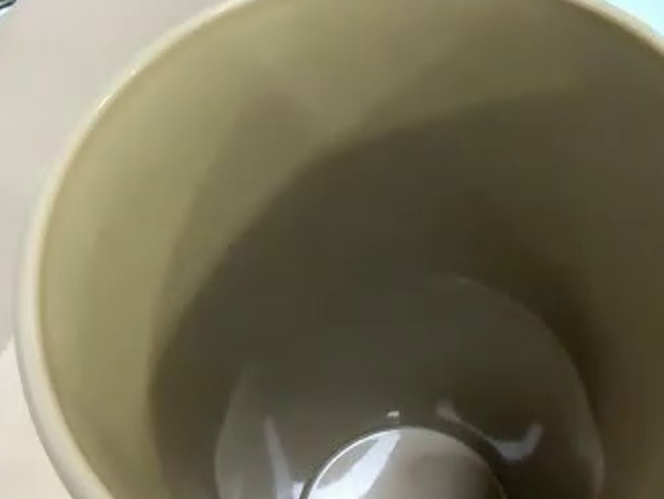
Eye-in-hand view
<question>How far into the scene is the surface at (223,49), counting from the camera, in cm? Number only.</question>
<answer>10.4</answer>
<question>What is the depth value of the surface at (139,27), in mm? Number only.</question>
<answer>397</answer>
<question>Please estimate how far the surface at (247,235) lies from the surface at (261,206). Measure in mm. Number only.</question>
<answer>6</answer>
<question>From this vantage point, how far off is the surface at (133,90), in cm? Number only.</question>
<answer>9.6</answer>
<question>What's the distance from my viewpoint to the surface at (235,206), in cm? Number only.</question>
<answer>12.3</answer>
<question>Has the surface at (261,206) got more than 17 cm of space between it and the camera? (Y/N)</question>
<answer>N.</answer>
